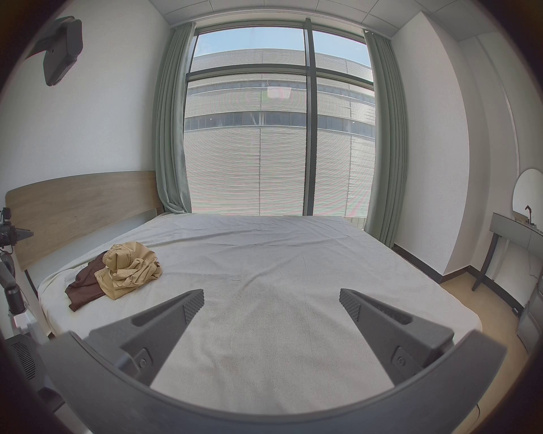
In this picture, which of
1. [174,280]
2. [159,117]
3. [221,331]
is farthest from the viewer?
[159,117]

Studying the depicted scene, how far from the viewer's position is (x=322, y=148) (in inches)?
53.74

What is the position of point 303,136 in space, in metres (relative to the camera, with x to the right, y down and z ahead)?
(0.345, -0.856, 1.423)

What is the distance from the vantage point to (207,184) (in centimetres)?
151.1

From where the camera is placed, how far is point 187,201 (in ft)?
4.826

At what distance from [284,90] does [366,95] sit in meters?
0.967

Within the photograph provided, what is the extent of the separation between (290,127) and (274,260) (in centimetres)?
136.7

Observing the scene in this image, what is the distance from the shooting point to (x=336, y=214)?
1537 mm

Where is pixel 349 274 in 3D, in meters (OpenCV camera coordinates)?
(0.330, 0.242, 0.553)

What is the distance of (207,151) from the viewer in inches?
55.74

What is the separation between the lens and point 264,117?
1.358m

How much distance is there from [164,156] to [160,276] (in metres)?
1.299

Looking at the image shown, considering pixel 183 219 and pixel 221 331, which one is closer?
pixel 221 331

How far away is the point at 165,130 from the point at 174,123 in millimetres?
120

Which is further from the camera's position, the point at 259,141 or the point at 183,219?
the point at 259,141

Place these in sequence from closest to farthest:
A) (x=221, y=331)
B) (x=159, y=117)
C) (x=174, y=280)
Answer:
(x=221, y=331) → (x=174, y=280) → (x=159, y=117)

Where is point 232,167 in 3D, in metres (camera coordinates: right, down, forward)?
(-0.416, -0.523, 1.483)

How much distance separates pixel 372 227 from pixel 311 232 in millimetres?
899

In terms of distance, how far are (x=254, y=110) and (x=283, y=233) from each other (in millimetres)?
1310

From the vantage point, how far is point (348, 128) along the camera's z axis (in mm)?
1301

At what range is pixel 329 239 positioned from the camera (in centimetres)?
90.3

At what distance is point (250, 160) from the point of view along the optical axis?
57.91 inches

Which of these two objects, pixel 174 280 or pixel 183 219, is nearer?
pixel 174 280
